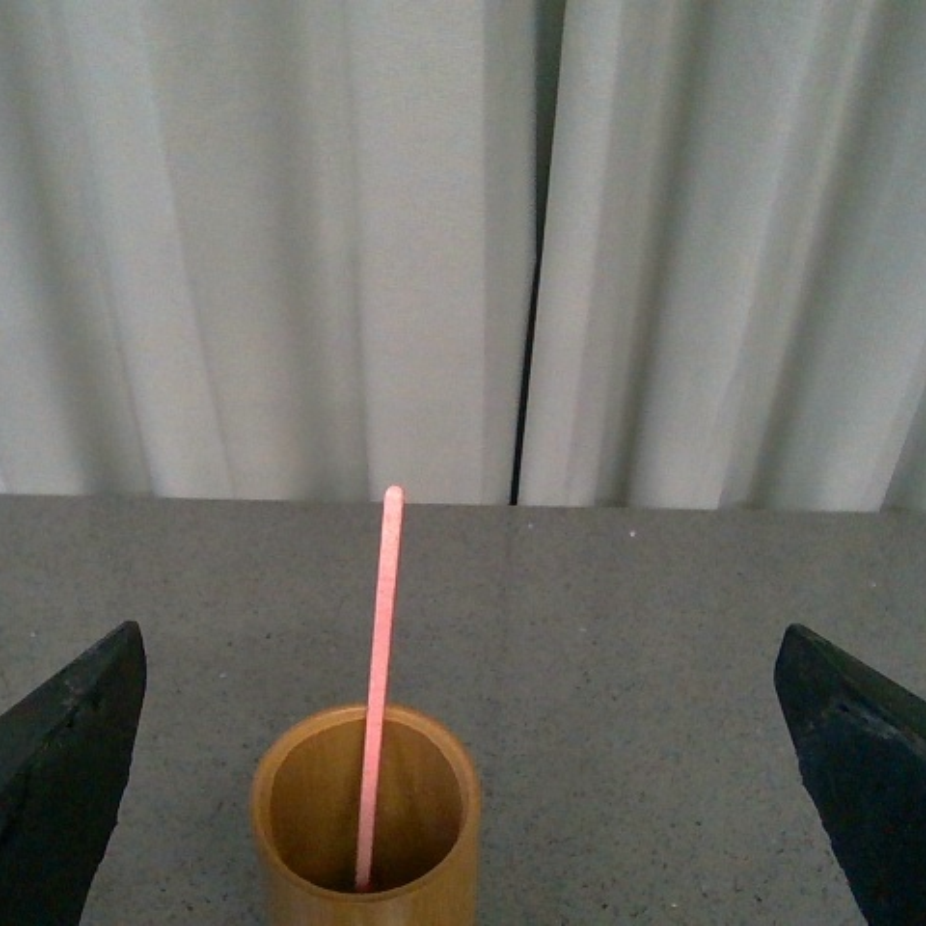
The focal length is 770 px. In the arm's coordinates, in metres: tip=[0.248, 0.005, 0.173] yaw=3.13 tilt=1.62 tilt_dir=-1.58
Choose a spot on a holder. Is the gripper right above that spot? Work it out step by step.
Holder: pixel (423, 824)
Where the gripper would land: below the picture
Offset right in the picture ≈ 0.003 m
Offset up in the picture ≈ 0.126 m
Picture right, in the arm's axes = (cos(yaw), sin(yaw)) = (cos(3.13), sin(3.13)) = (-1.000, 0.012)
Picture up, in the arm's axes = (-sin(yaw), cos(yaw)) = (-0.012, -1.000)
Move = offset right * picture right + offset up * picture up = 0.003 * (-1.000, 0.012) + 0.126 * (-0.012, -1.000) = (-0.005, -0.126) m
Target = tip + move = (0.248, 0.005) + (-0.005, -0.126) = (0.243, -0.121) m
Distance to move = sqrt((-0.005)^2 + (-0.126)^2) = 0.126 m
Lined up (within 0.02 m)? 0.126 >= 0.02, so no
